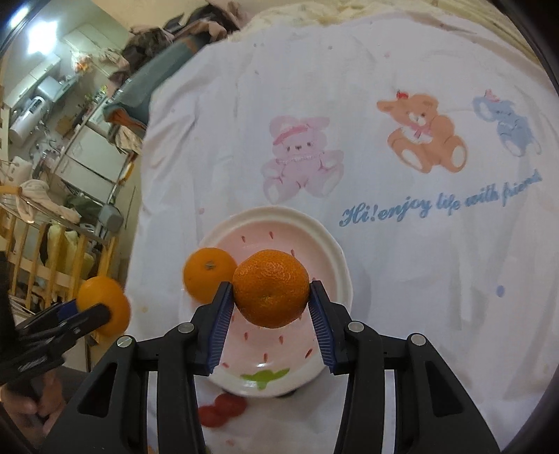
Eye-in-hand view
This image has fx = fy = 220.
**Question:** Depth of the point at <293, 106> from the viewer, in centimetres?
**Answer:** 30.5 centimeters

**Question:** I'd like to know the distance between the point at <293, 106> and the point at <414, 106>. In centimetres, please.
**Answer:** 18.8 centimeters

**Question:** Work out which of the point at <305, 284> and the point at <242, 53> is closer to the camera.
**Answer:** The point at <305, 284>

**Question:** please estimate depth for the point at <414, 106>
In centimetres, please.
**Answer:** 20.2 centimeters

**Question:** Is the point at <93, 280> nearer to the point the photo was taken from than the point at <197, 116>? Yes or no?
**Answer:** Yes

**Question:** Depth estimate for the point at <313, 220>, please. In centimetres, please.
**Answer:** 20.4 centimeters

